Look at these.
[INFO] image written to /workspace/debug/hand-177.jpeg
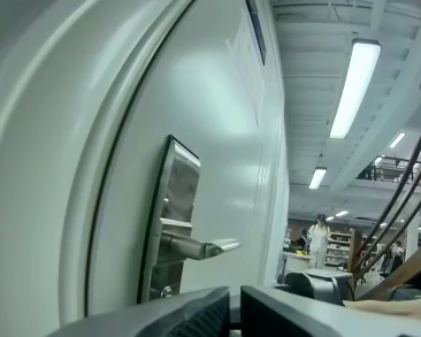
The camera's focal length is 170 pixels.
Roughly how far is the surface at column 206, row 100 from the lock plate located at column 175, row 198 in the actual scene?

around 17.9 cm

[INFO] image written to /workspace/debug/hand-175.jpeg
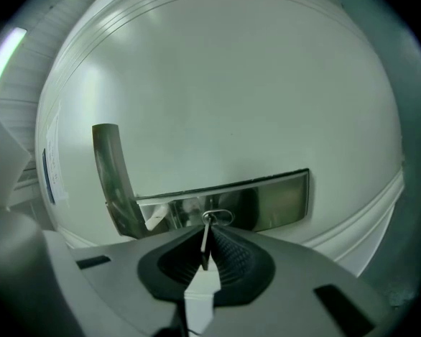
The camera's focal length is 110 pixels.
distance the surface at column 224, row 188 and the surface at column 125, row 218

around 10.6 cm

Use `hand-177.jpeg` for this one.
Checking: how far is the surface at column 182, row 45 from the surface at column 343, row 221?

around 534.7 cm

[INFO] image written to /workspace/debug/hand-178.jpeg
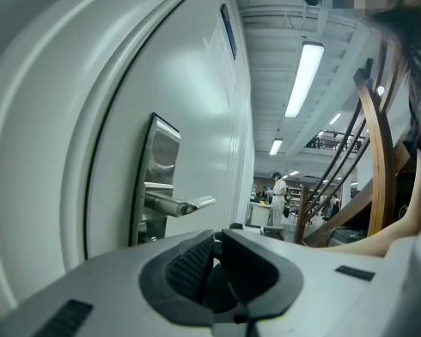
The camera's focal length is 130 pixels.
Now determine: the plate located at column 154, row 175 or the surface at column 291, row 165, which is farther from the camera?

the surface at column 291, row 165

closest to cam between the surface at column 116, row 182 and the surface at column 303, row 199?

the surface at column 116, row 182

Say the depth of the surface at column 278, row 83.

around 151.9 cm

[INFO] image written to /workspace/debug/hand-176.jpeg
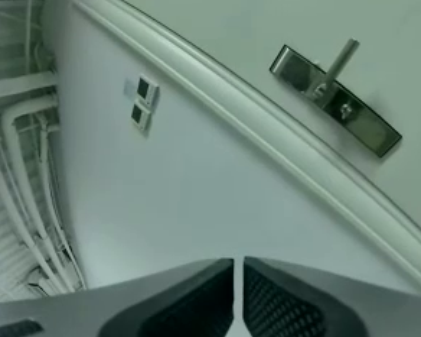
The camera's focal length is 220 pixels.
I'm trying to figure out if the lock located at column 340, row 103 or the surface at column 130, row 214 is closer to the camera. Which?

the lock located at column 340, row 103

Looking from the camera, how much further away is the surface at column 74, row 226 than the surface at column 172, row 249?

around 91.2 cm

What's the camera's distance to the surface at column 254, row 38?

around 45.2 cm

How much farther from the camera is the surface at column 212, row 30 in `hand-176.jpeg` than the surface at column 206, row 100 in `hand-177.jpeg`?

20.3 cm

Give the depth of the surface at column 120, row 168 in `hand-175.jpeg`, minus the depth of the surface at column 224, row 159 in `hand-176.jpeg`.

-57.1 cm

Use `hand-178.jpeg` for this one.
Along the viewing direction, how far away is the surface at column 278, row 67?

around 124.8 cm

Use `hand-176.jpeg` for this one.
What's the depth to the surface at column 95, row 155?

around 110.4 cm

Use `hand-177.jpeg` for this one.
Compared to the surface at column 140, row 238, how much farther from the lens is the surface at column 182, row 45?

around 5.8 cm

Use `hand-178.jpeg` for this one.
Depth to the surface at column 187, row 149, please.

around 28.2 cm

